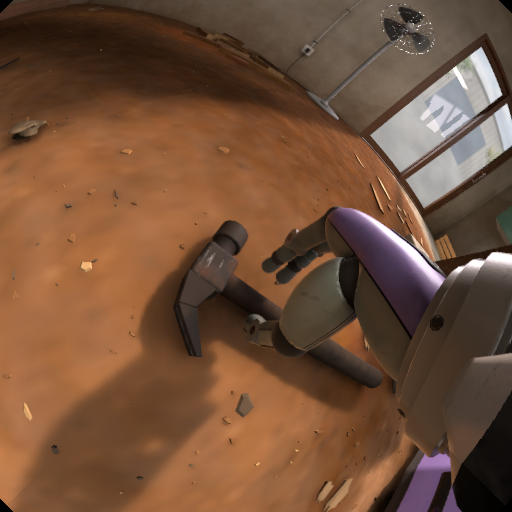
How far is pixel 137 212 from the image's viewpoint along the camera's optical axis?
6.66 inches

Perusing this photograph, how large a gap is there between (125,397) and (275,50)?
6.940ft

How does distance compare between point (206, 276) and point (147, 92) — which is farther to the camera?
point (147, 92)

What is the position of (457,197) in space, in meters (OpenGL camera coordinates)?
(2.681, 0.778, -1.848)

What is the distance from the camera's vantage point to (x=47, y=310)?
0.094 m

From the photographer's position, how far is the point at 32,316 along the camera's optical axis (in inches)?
3.35

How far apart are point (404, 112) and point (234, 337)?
171.58 inches

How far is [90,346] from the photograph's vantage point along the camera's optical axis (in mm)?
105

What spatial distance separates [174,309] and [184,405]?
7.5 centimetres

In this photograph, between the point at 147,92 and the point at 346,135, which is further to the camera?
the point at 346,135

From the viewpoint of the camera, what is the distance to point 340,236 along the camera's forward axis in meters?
0.095

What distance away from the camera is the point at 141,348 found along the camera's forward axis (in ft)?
0.415

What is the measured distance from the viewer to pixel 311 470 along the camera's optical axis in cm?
14.0

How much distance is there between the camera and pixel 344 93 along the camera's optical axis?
1389 millimetres

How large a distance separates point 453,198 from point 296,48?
258.6cm

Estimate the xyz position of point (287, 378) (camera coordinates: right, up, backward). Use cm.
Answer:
(3.1, -11.9, -18.2)

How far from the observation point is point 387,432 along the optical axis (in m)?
0.221

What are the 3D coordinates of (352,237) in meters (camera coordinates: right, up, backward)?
(0.042, 0.008, -0.086)

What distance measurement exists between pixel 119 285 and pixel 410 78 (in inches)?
93.27

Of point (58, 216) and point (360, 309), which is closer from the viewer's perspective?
point (360, 309)

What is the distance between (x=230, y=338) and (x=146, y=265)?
92 millimetres

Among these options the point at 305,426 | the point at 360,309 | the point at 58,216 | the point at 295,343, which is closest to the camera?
the point at 360,309

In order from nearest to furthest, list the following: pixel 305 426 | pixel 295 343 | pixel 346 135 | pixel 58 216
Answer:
pixel 295 343
pixel 58 216
pixel 305 426
pixel 346 135
